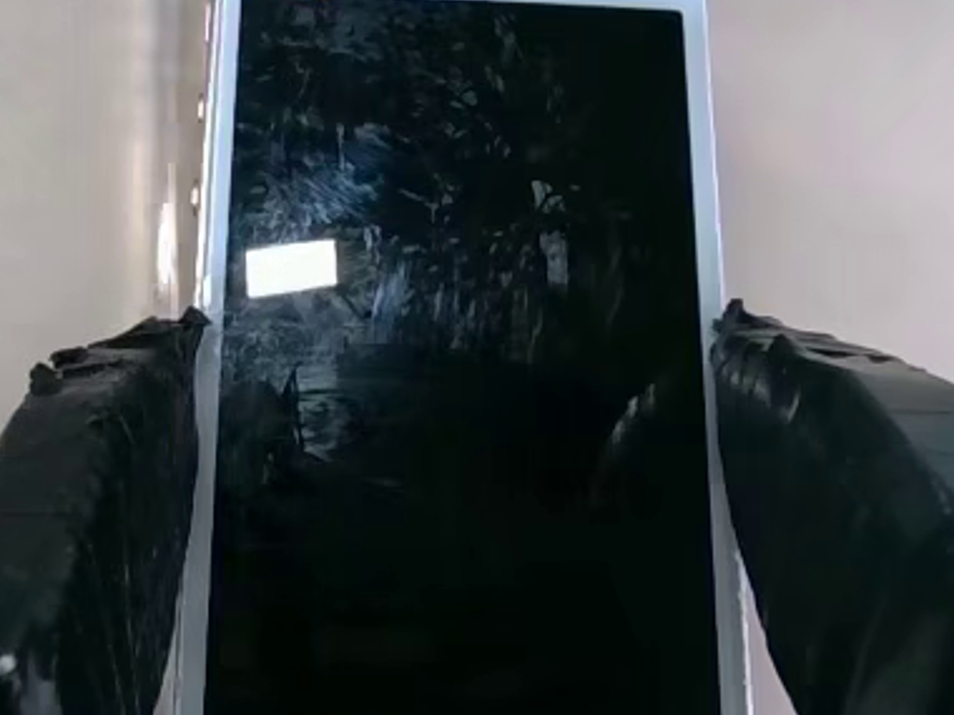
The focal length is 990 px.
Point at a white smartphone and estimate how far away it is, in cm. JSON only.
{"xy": [460, 610], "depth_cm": 9.2}
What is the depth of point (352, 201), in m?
0.101
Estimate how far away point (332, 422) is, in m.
0.095
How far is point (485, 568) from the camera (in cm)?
9.3
